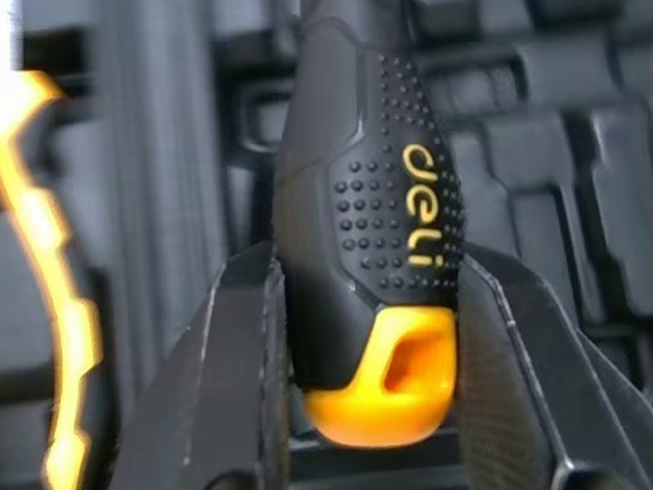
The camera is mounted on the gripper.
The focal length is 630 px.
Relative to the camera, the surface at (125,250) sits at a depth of 134 millimeters.
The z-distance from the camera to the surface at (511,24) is 144 millimeters.
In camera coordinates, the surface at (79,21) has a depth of 143 millimeters.
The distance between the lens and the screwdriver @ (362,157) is 89 millimeters.
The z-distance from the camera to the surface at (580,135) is 140 millimeters.
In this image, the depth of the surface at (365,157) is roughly 89 millimeters.
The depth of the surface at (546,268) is 138 millimeters.
